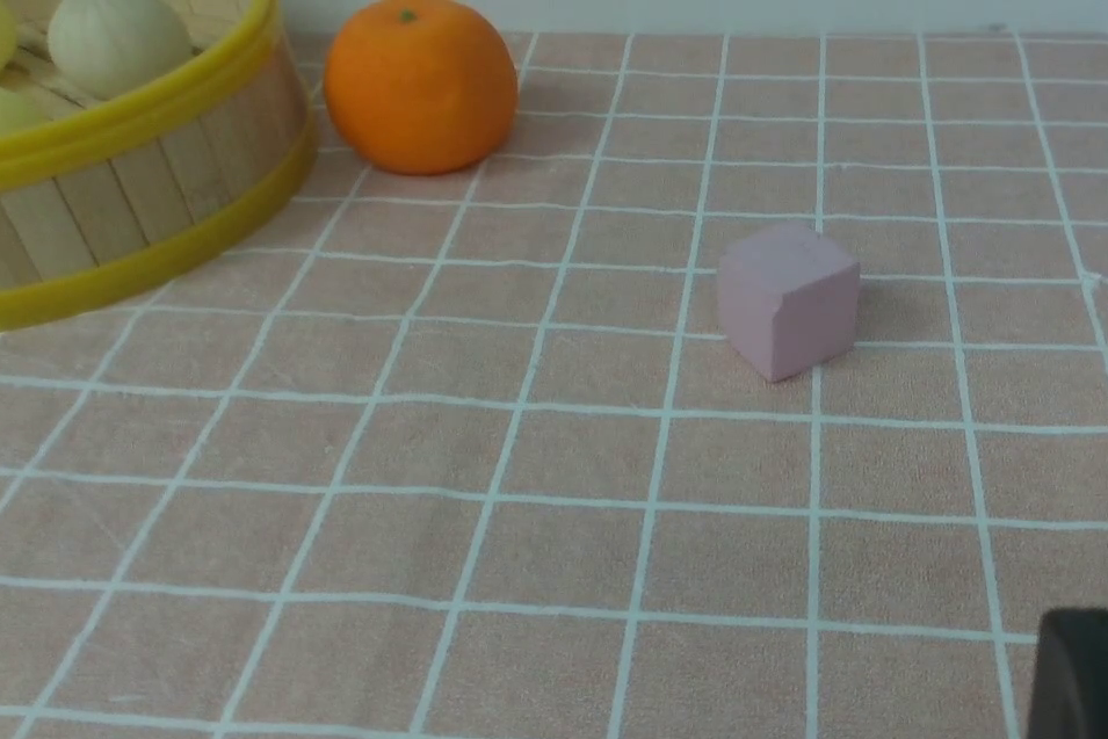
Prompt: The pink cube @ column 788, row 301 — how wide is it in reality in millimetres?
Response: 50 mm

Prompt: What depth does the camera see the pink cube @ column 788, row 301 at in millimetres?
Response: 328 mm

